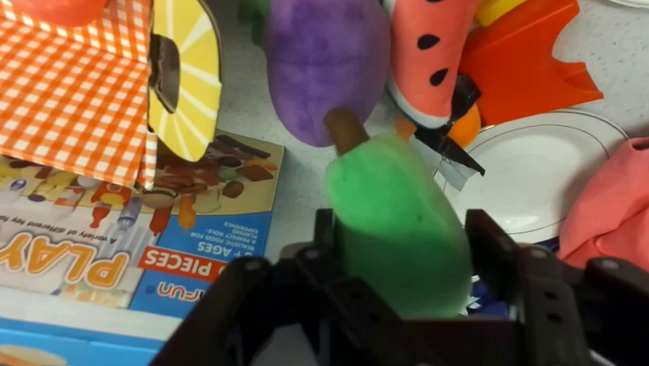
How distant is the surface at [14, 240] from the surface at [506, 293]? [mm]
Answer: 241 millimeters
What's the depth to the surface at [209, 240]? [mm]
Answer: 240 millimeters
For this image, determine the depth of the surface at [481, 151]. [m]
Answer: 0.305 meters
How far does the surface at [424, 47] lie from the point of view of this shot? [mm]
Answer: 201 millimeters
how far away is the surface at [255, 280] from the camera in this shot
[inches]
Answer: 4.3 inches
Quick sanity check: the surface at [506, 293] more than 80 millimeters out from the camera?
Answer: yes
